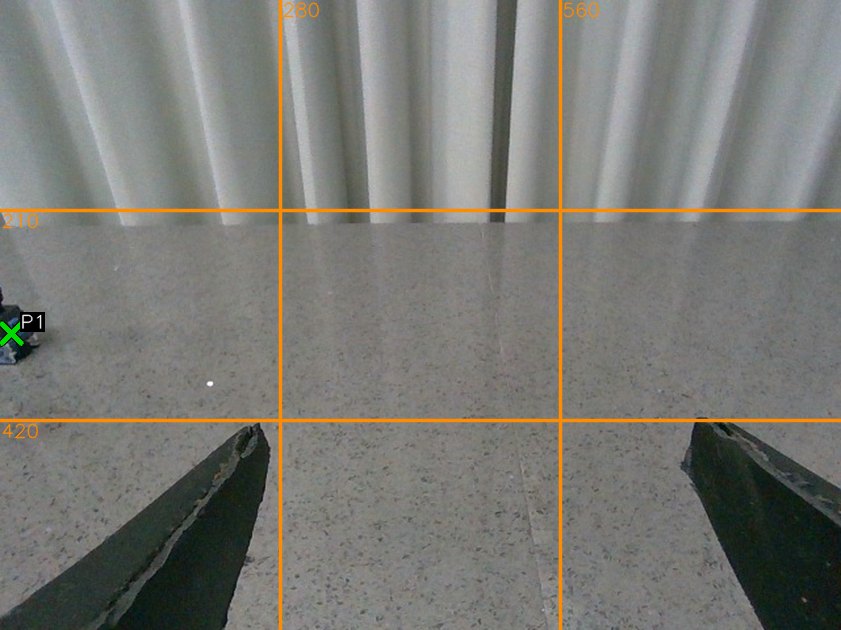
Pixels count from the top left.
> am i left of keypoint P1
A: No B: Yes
A
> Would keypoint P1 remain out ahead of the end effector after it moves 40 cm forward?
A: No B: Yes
A
